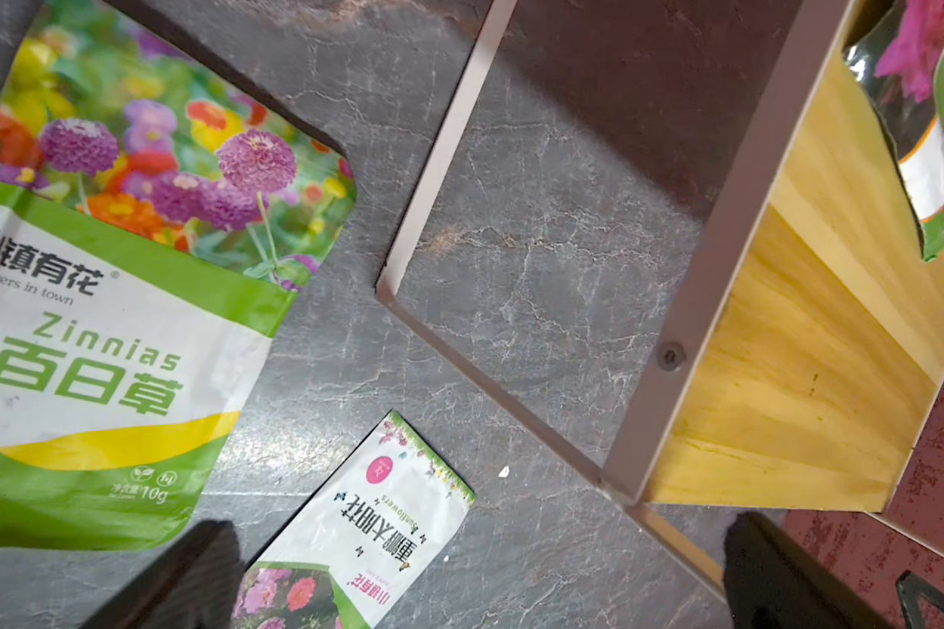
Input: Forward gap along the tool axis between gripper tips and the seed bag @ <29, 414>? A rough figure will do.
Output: around 0.07 m
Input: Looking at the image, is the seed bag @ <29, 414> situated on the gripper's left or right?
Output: left
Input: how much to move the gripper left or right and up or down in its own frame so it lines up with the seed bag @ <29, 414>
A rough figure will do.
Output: 0.16 m left, then 0.04 m down
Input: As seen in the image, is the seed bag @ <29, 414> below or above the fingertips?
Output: above
